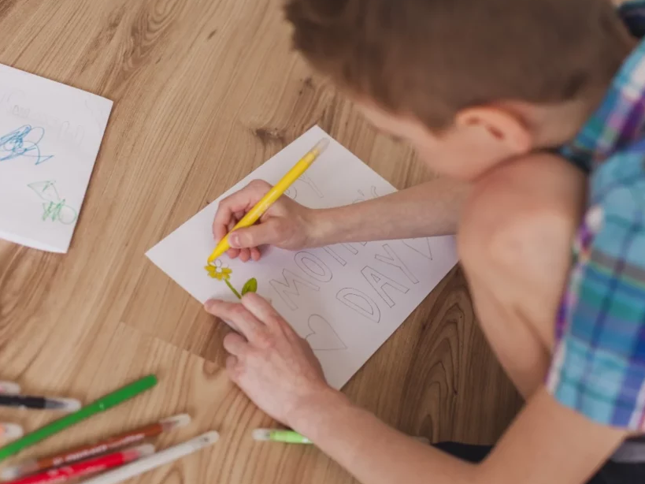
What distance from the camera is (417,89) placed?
0.45m

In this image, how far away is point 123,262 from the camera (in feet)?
2.13

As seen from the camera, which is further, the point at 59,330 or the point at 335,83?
the point at 59,330

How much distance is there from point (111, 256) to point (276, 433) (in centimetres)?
23

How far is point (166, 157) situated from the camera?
73cm

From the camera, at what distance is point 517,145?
0.48 m

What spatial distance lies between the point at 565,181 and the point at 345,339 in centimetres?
27

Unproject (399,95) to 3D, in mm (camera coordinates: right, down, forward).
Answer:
(53, -101, 463)

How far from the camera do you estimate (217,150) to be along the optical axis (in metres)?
0.75

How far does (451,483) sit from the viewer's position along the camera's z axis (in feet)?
1.76

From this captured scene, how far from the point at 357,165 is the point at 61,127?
33 cm

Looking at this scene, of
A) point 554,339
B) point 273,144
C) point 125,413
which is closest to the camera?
point 554,339

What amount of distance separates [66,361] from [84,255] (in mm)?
109

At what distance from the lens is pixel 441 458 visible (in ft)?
1.83

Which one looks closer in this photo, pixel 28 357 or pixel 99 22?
pixel 28 357

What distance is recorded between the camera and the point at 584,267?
425 millimetres

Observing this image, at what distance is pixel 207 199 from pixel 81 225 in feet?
0.43

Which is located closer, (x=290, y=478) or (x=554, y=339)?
(x=554, y=339)

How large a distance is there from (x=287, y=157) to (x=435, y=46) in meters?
0.36

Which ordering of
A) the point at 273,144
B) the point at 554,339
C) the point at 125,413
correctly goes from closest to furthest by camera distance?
1. the point at 554,339
2. the point at 125,413
3. the point at 273,144

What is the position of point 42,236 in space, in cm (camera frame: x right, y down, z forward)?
(-27, -1, 64)

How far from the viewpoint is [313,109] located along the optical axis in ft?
2.68

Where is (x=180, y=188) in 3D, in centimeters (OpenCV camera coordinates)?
(-15, -6, 71)
